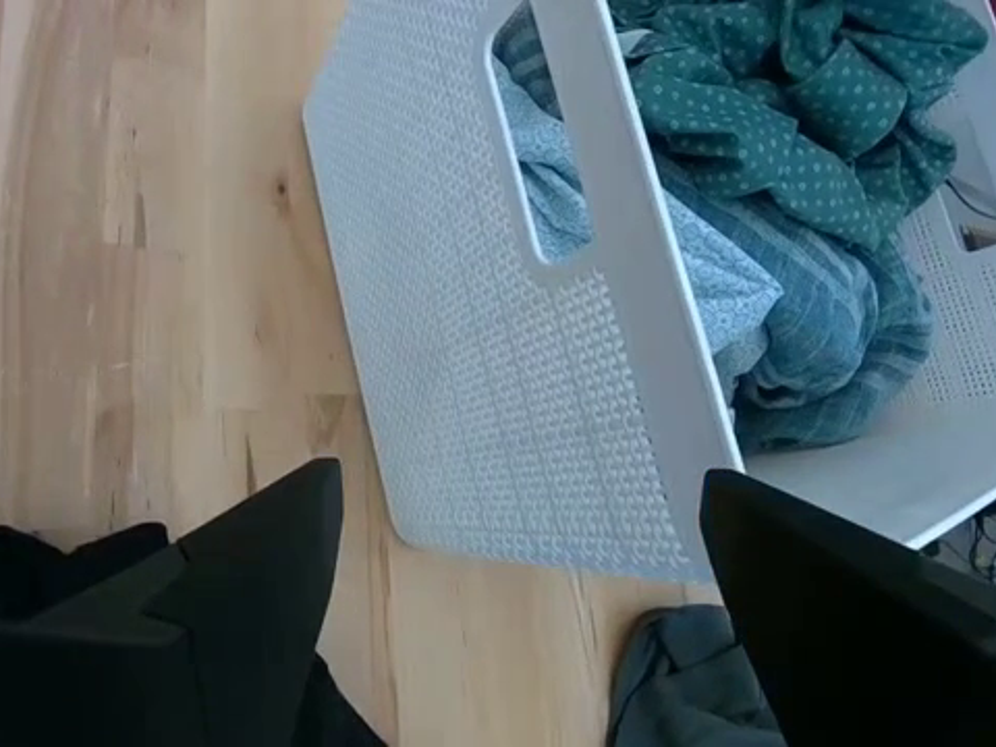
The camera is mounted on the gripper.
For the hand to aim right at the grey garment at pixel (689, 675), up or down according to its camera? Format: JSON
Answer:
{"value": "down"}
How far left or right should I steer the arm to line up with the grey garment at pixel (689, 675) in centimeters? Format: JSON Positive means right.
Answer:
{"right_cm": 12.6}
how far in front of the tool tip is the grey garment at pixel (689, 675), along the approach
Answer in centimeters. Format: JSON
Answer:
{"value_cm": 22.1}
